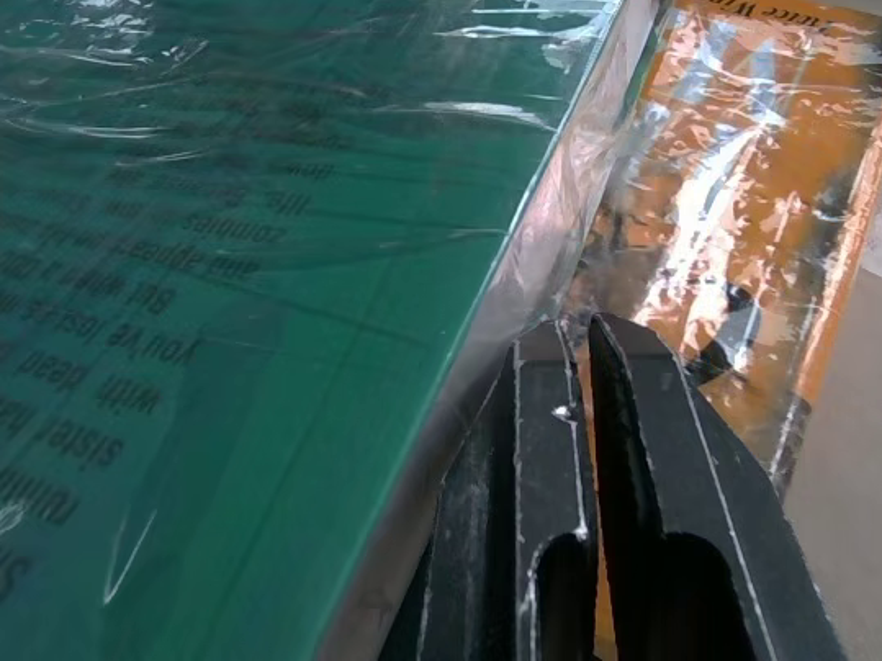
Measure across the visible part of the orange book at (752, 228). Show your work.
Physical span ≈ 5.5 cm
Edges: (614, 184), (858, 262)
Span in pixels = √((858 - 614)² + (262 - 184)²) = 256 px
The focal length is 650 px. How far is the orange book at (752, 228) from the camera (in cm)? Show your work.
Depth = focal length · physical span / span in pixels = 650 · 5.5 / 256 = 14.0 cm
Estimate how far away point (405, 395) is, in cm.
7.6
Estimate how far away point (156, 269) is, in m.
0.098
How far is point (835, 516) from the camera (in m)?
0.115
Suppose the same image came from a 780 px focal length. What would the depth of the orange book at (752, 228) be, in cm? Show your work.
Depth = focal length · physical span / span in pixels = 780 · 5.5 / 256 = 16.8 cm
